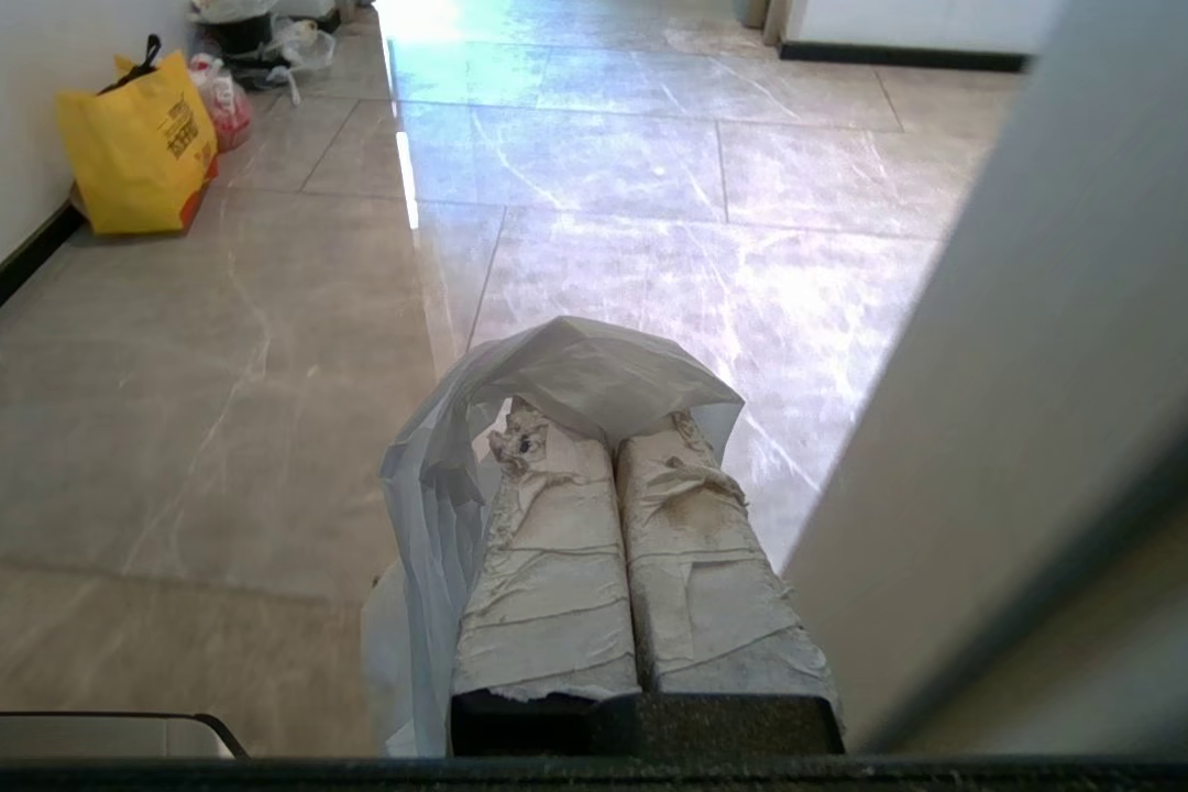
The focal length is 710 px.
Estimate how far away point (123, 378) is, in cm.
104.4
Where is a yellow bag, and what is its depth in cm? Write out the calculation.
Location: (136, 128)
Opposite edges: (74, 173), (212, 129)
Apparent span = sqrt((212 - 74)^2 + (173 - 129)^2) = 145 px
True span: about 25.8 cm
Distance from the camera = focal length * true span / apparent span = 710 * 25.8 / 145 = 126.3 cm
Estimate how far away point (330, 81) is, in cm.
172.3
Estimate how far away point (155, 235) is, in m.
1.289
